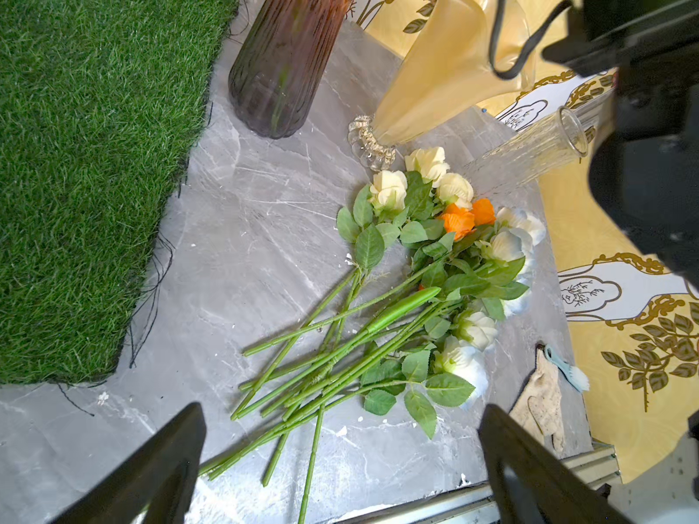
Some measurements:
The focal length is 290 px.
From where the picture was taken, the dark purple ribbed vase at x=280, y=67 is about 0.30 meters away.
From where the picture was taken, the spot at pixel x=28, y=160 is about 0.23 meters away.
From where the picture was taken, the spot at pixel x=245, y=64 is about 0.31 meters away.
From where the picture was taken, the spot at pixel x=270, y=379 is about 0.31 meters away.
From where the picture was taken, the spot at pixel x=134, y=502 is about 0.07 meters away.
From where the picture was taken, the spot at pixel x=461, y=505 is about 0.40 meters away.
